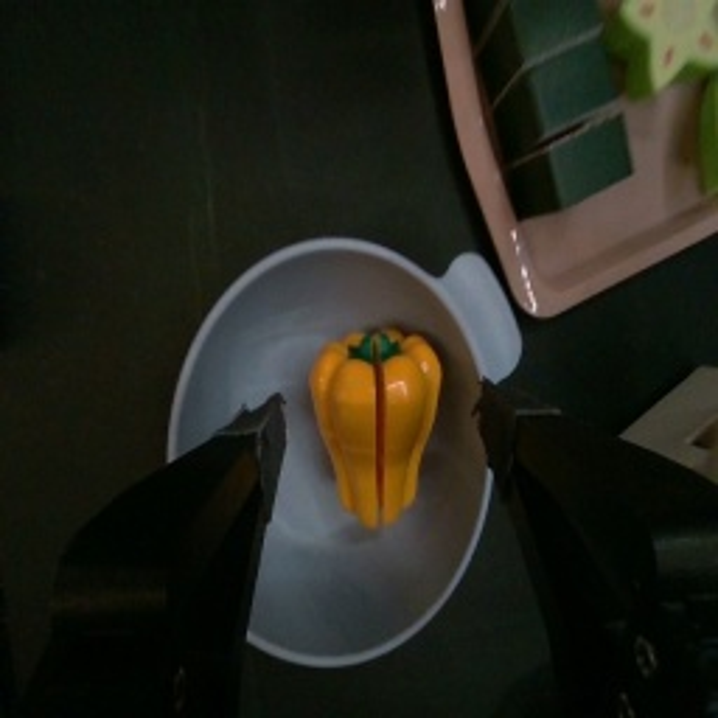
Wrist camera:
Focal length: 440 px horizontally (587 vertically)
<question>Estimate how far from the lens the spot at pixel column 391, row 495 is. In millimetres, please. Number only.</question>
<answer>184</answer>
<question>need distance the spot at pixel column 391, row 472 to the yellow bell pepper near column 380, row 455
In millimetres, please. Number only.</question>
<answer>9</answer>
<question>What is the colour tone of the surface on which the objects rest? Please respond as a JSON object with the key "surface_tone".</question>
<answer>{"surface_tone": "dark"}</answer>
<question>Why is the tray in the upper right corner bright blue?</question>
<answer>The tray is pink, not blue.</answer>
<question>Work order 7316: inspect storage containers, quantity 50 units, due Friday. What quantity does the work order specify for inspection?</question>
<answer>50 units</answer>
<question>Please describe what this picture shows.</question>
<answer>A yellow toy pepper with a split down its middle lies in a pale grey bowl between two dark gripper fingers, with part of a pink tray holding green items at the upper right.</answer>
